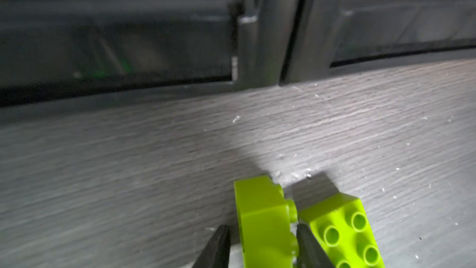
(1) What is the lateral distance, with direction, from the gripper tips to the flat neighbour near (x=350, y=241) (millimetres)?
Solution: 46 millimetres to the right
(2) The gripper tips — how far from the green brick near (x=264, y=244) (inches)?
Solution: roughly 1.0 inches
